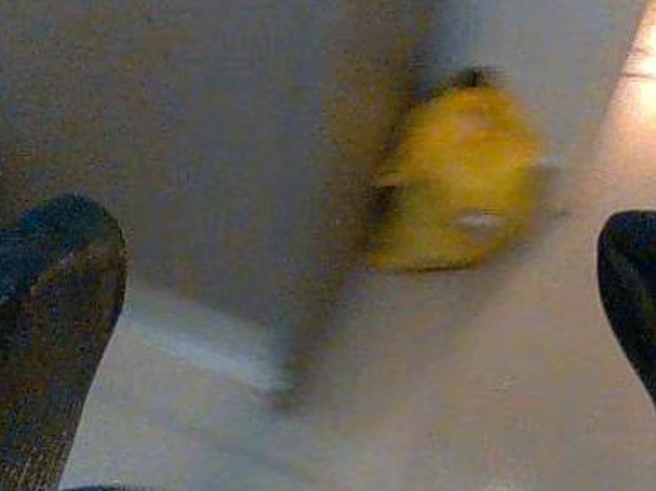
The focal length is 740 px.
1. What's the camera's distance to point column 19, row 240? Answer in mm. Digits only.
82
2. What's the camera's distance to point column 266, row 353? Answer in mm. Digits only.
948
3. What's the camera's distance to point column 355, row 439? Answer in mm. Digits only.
928
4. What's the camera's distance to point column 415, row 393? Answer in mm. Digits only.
978
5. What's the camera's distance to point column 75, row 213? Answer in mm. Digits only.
93
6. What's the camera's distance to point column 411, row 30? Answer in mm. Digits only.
949
